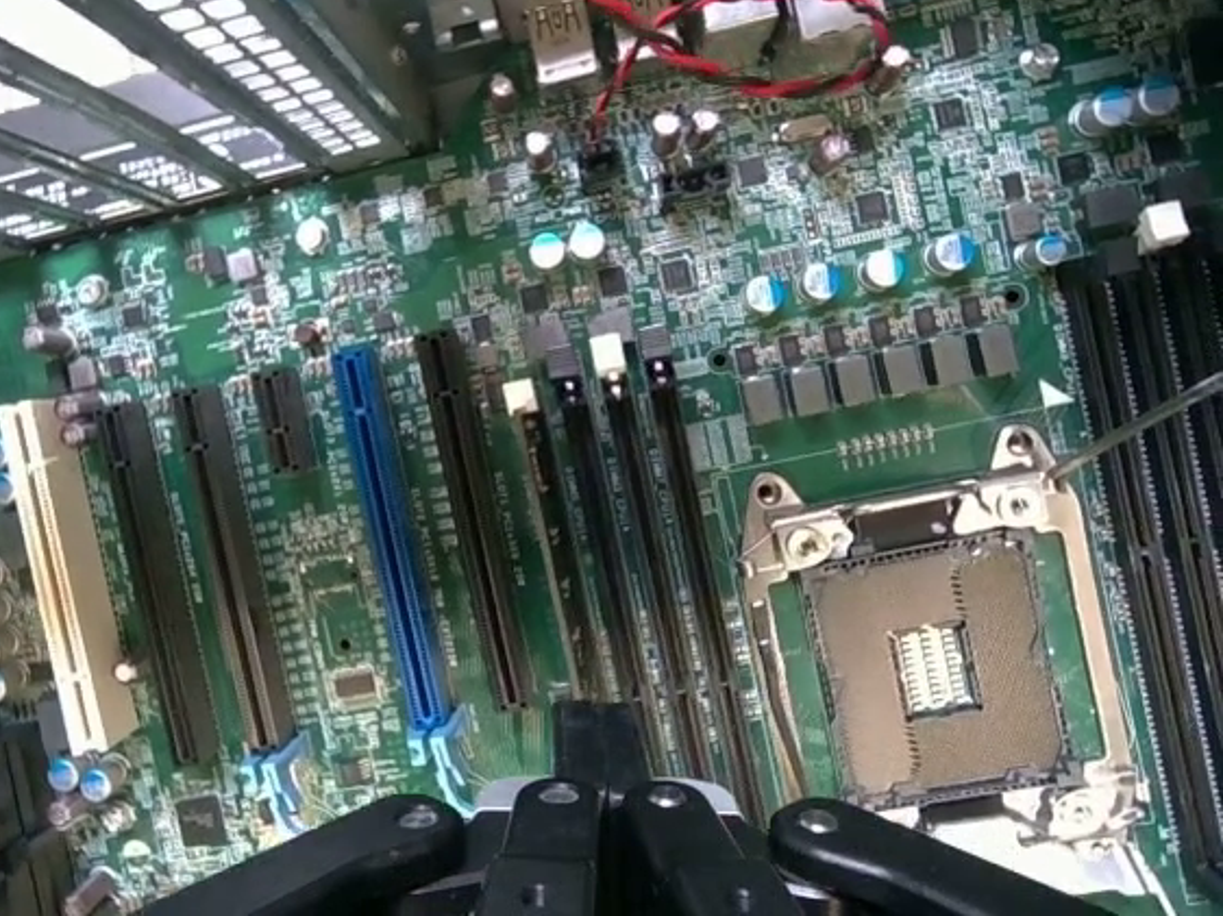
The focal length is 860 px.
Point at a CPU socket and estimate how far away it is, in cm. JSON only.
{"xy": [921, 636], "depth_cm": 19.6}
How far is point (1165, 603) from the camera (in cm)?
18.7
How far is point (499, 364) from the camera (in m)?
0.20
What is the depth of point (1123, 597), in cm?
19.1
